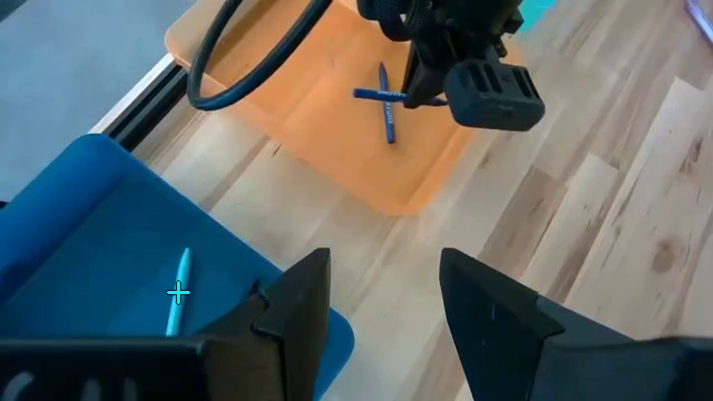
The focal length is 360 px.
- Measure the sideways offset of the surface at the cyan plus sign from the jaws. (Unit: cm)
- Left 16.1 centimeters.
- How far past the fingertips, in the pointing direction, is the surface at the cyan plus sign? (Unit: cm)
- Roughly 15.9 centimeters.
